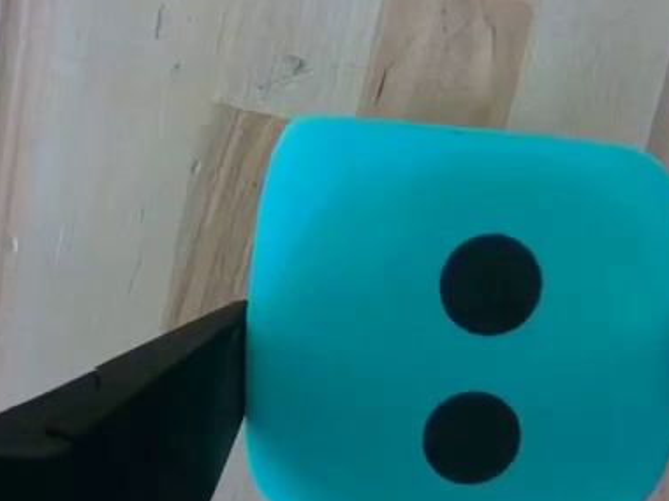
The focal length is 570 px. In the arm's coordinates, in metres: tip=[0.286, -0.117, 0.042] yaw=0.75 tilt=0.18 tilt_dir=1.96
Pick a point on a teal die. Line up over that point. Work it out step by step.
Teal die: pixel (469, 347)
Spot straight below the gripper: (469, 320)
Error right in the picture ≈ -0.002 m
Error up in the picture ≈ 0.001 m
Picture right, in the arm's axes = (cos(yaw), sin(yaw)) = (cos(0.75), sin(0.75)) = (0.732, 0.682)
Picture up, in the arm's axes = (-sin(yaw), cos(yaw)) = (-0.682, 0.732)
Move = error right · picture right + error up · picture up = -0.002 · (0.732, 0.682) + 0.001 · (-0.682, 0.732) = (-0.002, -0.001) m
Goal = tip + move = (0.286, -0.117) + (-0.002, -0.001) = (0.284, -0.118) m
Distance to move = √((-0.002)² + (-0.001)²) = 0.002 m
Lined up already (within 0.02 m)? 0.002 < 0.02, so yes
